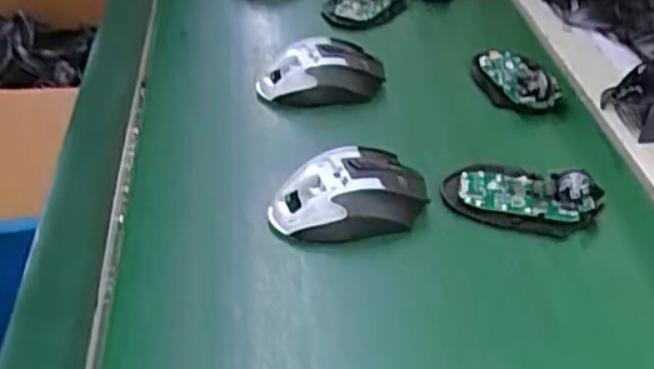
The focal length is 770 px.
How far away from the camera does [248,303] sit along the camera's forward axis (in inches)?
19.50

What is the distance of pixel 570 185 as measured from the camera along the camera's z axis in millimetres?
570

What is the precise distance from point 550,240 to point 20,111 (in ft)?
2.13

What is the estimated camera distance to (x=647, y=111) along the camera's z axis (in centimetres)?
67.5

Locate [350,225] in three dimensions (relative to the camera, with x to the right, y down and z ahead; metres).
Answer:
(0.017, 0.029, 0.545)

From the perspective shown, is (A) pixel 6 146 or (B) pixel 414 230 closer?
(B) pixel 414 230

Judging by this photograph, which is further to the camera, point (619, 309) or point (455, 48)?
point (455, 48)

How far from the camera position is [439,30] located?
31.67 inches

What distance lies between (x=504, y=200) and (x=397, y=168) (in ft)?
0.28

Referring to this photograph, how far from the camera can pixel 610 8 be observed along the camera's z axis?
82.0 cm

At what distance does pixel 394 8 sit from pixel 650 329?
453 mm

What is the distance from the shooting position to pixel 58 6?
49.18 inches

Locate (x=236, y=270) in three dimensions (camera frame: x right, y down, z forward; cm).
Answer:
(-6.2, 6.0, 53.7)

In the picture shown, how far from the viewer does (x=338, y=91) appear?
0.69 meters

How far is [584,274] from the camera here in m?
0.54

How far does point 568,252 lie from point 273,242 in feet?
0.69

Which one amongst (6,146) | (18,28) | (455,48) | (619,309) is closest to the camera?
(619,309)

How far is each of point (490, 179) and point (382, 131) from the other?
14.2 cm

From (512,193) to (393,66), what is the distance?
0.735 ft

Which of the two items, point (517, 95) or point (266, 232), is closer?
point (266, 232)

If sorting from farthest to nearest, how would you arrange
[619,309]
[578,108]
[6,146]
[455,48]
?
[6,146] > [455,48] > [578,108] > [619,309]

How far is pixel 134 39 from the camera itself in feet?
2.58

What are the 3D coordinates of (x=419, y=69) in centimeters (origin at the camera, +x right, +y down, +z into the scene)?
(9.0, -11.2, 75.2)
